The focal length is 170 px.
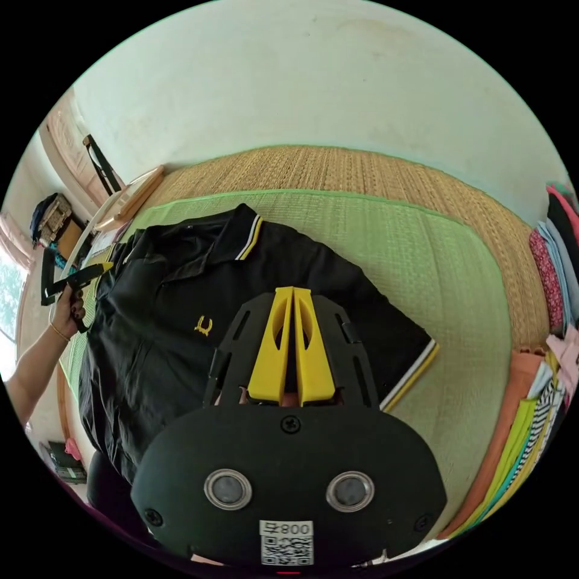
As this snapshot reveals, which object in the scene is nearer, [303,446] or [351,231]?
[303,446]

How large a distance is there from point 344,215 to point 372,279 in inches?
5.56

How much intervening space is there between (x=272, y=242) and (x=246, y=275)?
6.9cm

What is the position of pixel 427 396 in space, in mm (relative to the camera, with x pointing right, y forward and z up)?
(179, 154, -134)

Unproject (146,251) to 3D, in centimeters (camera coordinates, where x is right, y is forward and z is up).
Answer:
(-32.3, 28.7, 9.5)

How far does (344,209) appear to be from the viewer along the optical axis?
29.9 cm

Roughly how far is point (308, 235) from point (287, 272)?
89mm

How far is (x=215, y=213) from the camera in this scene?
1.144 ft

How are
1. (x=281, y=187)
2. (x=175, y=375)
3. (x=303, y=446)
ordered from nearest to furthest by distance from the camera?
(x=303, y=446), (x=175, y=375), (x=281, y=187)

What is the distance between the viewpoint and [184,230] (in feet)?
1.013

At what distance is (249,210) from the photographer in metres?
0.295

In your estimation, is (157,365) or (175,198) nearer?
(157,365)

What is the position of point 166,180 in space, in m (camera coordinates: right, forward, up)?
(-0.576, 0.540, 0.518)

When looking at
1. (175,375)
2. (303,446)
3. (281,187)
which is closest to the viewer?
(303,446)

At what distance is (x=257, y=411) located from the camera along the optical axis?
47 mm

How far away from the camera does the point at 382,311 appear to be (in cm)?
19.6

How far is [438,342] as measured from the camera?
0.587ft

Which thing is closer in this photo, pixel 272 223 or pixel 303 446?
pixel 303 446

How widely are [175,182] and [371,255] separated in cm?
75.7

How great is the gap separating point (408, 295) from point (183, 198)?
0.625 m

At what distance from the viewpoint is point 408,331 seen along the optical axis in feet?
0.579

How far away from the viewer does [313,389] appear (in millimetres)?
61

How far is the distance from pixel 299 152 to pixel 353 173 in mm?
204
